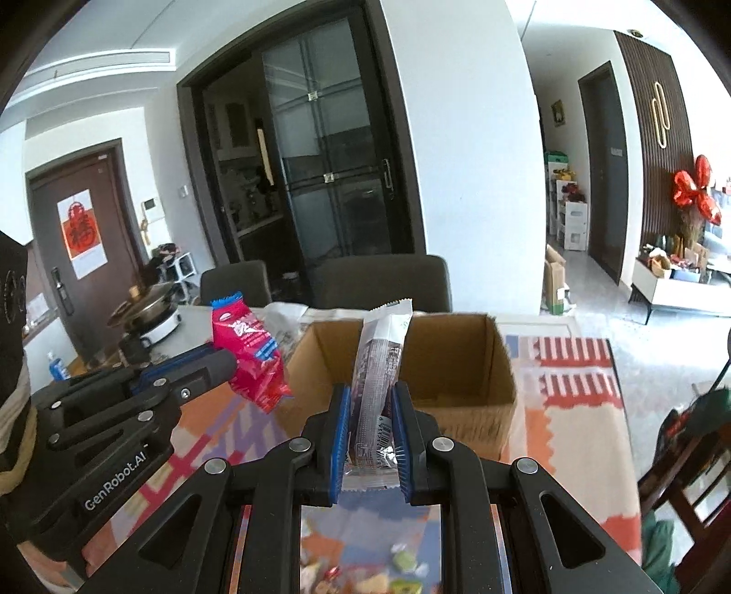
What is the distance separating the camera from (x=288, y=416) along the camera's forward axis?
0.832 ft

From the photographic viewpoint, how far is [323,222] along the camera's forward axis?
5.211ft

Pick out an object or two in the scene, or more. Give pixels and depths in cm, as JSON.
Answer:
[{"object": "cardboard box", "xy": [457, 361], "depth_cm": 35.7}, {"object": "pale wrapper", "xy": [379, 366], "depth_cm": 12.4}]

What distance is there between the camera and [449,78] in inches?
34.32

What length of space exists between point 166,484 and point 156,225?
2.357m

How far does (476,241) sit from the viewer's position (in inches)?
48.87

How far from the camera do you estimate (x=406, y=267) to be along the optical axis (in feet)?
2.272

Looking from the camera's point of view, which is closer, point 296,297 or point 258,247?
point 258,247

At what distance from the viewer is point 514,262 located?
48.26 inches

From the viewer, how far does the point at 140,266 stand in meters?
1.782

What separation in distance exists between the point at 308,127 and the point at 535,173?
3.914ft

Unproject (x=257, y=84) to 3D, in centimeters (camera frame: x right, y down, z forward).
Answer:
(-68.1, -140.4, 118.2)

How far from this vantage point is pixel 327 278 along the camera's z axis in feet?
2.537

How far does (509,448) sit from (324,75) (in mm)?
1714

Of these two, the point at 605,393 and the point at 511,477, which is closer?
the point at 511,477

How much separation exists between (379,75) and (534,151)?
0.824m

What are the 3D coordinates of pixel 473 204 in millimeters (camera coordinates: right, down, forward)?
(472, -506, 1158)

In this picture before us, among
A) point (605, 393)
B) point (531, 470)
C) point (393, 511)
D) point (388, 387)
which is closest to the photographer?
point (531, 470)
